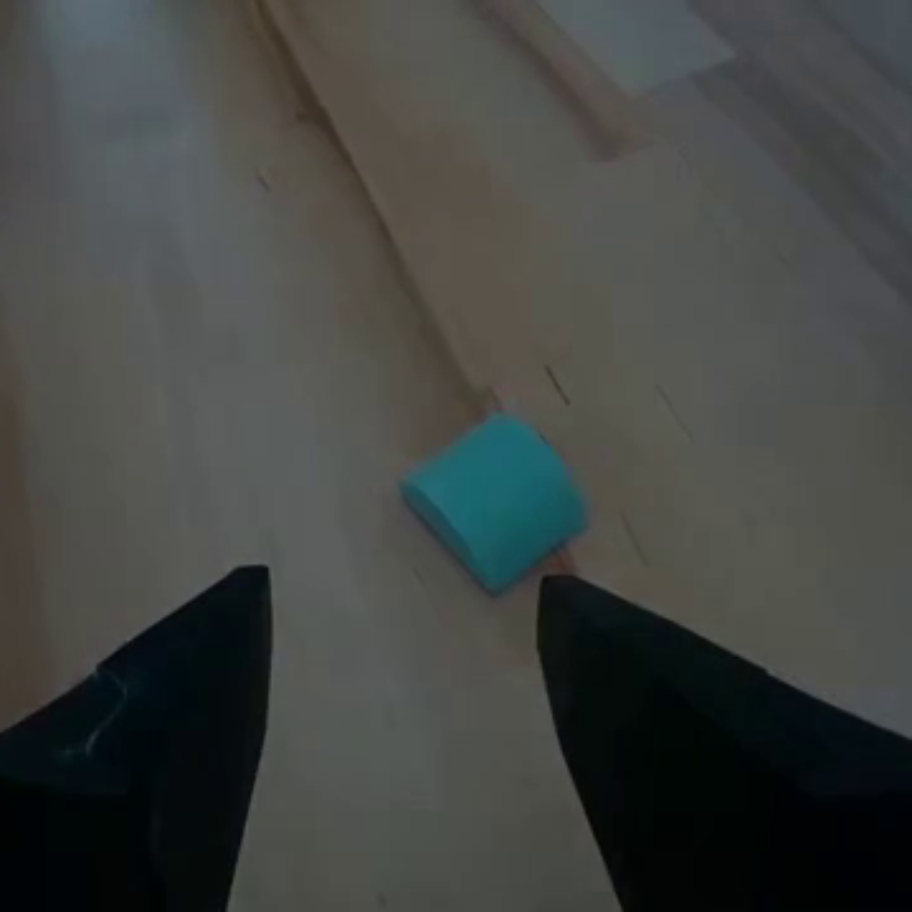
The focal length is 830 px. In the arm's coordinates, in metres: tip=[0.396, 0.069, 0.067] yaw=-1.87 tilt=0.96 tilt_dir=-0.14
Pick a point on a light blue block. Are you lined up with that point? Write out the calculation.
Light blue block: pixel (495, 500)
Spot straight below the gripper: (471, 750)
Gap right in the image ≈ 0.011 m
Gap up in the image ≈ 0.050 m
Image right, in the arm's axes = (cos(yaw), sin(yaw)) = (cos(-1.87), sin(-1.87)) = (-0.295, -0.956)
Image up, in the arm's axes = (-sin(yaw), cos(yaw)) = (0.956, -0.295)
Move = gap right * image right + gap up * image up = 0.011 * (-0.295, -0.956) + 0.050 * (0.956, -0.295) = (0.045, -0.025) m
Target = tip + move = (0.396, 0.069) + (0.045, -0.025) = (0.441, 0.044) m
Distance to move = sqrt(0.045^2 + (-0.025)^2) = 0.051 m
Lined up (within 0.02 m)? 0.051 >= 0.02, so no
